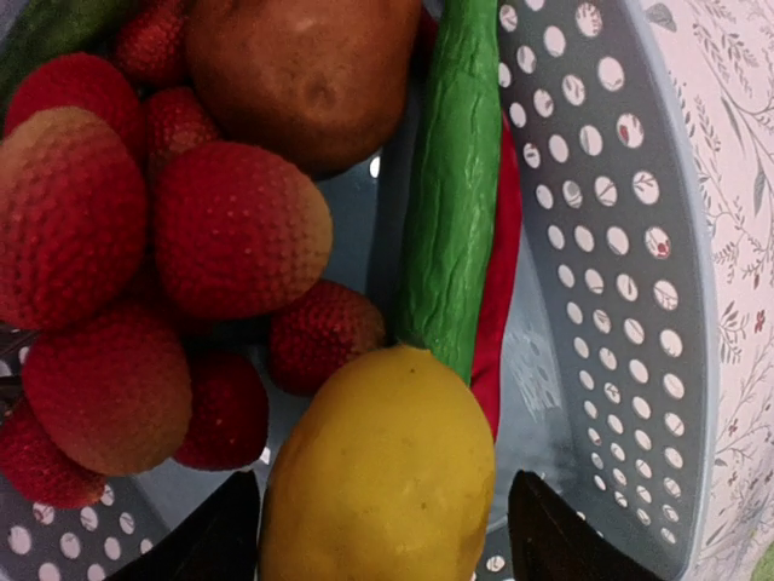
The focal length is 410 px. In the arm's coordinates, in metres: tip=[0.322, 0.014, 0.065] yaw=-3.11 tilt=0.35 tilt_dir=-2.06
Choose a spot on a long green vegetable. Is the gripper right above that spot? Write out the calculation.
Long green vegetable: at (452, 205)
Going straight down, the gripper lands at: (384, 493)
Error right in the image ≈ 0.021 m
Error up in the image ≈ 0.070 m
Image right, in the arm's axes = (cos(yaw), sin(yaw)) = (cos(-3.11), sin(-3.11)) = (-1.000, -0.032)
Image up, in the arm's axes = (-sin(yaw), cos(yaw)) = (0.032, -1.000)
Move = error right * image right + error up * image up = 0.021 * (-1.000, -0.032) + 0.070 * (0.032, -1.000) = (-0.019, -0.071) m
Target = tip + move = (0.322, 0.014) + (-0.019, -0.071) = (0.303, -0.057) m
Distance to move = sqrt((-0.019)^2 + (-0.071)^2) = 0.073 m
Lined up (within 0.02 m)? 0.073 >= 0.02, so no
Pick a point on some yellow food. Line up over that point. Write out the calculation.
Yellow food: at (380, 493)
Going straight down, the gripper lands at: (384, 493)
Error right in the image ≈ -0.004 m
Error up in the image ≈ 0.013 m
Image right, in the arm's axes = (cos(yaw), sin(yaw)) = (cos(-3.11), sin(-3.11)) = (-1.000, -0.032)
Image up, in the arm's axes = (-sin(yaw), cos(yaw)) = (0.032, -1.000)
Move = error right * image right + error up * image up = -0.004 * (-1.000, -0.032) + 0.013 * (0.032, -1.000) = (0.004, -0.013) m
Target = tip + move = (0.322, 0.014) + (0.004, -0.013) = (0.326, 0.001) m
Distance to move = sqrt(0.004^2 + (-0.013)^2) = 0.014 m
Lined up already (within 0.02 m)? 0.014 < 0.02, so yes
